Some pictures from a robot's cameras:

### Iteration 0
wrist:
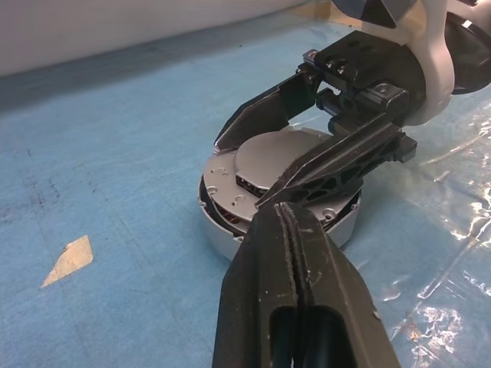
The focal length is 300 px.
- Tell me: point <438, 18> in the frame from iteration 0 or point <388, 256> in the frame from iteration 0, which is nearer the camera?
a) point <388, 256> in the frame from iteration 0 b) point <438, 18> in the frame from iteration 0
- b) point <438, 18> in the frame from iteration 0

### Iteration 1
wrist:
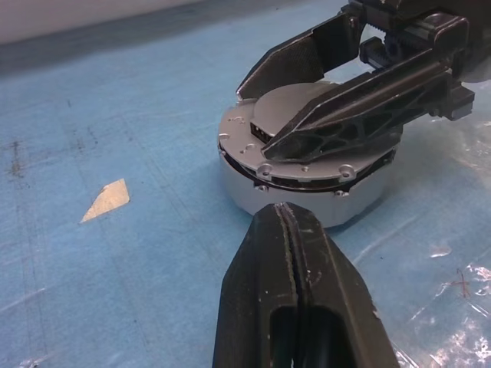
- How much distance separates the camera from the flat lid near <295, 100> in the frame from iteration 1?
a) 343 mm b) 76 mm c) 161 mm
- c) 161 mm
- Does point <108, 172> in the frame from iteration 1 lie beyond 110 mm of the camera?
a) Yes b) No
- a) Yes
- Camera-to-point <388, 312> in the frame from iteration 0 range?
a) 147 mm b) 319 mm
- a) 147 mm
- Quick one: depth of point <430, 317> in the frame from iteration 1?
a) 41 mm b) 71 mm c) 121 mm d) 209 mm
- c) 121 mm
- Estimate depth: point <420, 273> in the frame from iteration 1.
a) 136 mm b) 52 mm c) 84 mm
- a) 136 mm
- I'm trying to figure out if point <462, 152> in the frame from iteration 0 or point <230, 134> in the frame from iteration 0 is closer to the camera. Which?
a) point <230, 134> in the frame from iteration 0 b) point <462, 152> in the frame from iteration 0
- a) point <230, 134> in the frame from iteration 0
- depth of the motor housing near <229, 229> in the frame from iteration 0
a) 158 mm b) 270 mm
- a) 158 mm
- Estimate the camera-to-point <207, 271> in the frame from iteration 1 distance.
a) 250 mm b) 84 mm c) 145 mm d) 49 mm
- c) 145 mm
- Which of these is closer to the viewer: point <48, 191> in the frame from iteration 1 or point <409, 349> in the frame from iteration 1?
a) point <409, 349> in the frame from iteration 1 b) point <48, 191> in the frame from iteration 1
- a) point <409, 349> in the frame from iteration 1
